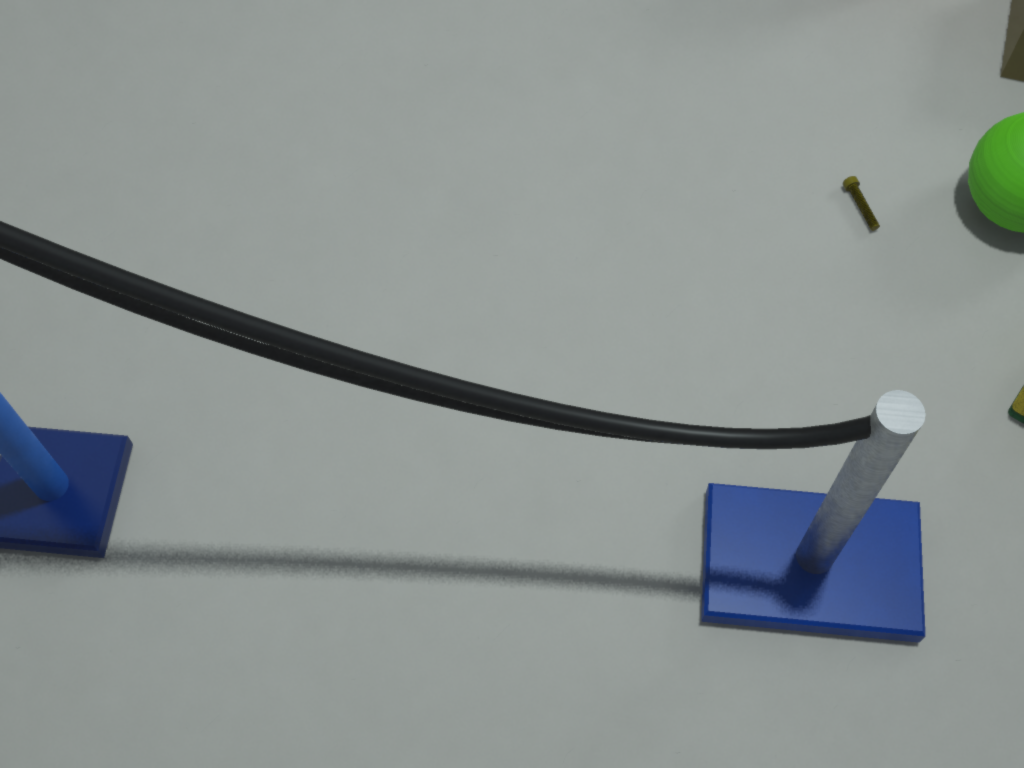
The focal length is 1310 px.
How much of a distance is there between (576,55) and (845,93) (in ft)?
0.562

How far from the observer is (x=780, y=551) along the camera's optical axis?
0.671 metres

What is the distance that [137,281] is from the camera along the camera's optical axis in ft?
1.596

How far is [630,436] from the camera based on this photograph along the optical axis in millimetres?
553

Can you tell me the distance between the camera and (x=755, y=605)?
0.658m

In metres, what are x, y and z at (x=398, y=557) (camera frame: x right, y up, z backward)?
(-0.060, -0.091, -0.687)

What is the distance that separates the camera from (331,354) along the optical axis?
518 mm

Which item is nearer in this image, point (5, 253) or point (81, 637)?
point (5, 253)

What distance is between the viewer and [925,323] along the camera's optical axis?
748 mm

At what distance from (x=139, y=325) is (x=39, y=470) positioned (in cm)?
12.4

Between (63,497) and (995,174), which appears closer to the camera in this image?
(63,497)

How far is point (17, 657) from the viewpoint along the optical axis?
26.16 inches

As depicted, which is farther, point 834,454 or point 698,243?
point 698,243

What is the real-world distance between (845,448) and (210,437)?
0.347m

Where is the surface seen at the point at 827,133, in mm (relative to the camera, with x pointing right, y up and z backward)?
(195, 155, -810)

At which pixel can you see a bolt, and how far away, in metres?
[860, 201], 0.778 metres

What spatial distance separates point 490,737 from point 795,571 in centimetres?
17.5

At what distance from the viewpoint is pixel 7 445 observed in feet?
2.049
